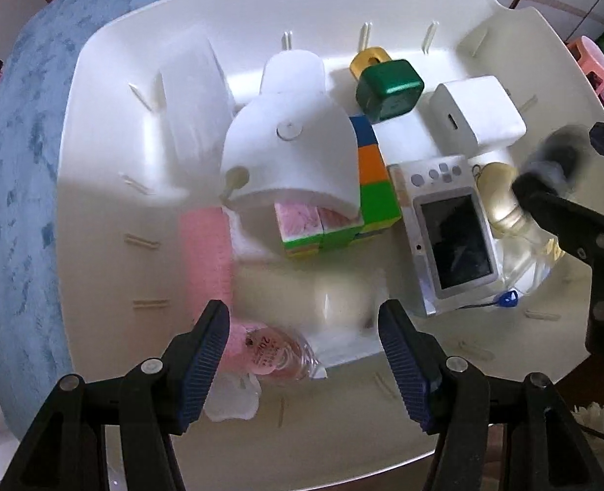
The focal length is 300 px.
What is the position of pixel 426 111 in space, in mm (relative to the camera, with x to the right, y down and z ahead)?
(90, -95, 189)

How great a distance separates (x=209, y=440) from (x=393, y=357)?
4.02 inches

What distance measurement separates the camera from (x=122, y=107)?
0.15 meters

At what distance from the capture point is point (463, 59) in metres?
0.20

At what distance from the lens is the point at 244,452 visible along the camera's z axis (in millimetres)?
110

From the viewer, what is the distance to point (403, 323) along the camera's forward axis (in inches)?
3.76

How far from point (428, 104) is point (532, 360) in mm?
181

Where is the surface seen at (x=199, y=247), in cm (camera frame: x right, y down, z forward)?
(-4.8, 0.1, 13.8)

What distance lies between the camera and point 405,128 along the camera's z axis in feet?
0.61

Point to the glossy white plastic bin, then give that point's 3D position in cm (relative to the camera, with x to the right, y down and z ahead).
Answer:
(114, 63), at (-11.5, -10.9, 13.3)

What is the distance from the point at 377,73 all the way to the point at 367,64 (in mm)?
18

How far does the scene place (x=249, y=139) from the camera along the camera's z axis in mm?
110

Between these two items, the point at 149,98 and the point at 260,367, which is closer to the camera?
the point at 260,367

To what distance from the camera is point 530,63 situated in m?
0.15

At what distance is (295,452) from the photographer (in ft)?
0.34

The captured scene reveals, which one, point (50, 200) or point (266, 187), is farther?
point (50, 200)

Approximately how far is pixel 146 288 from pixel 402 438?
5.85 inches

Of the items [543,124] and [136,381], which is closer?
[136,381]
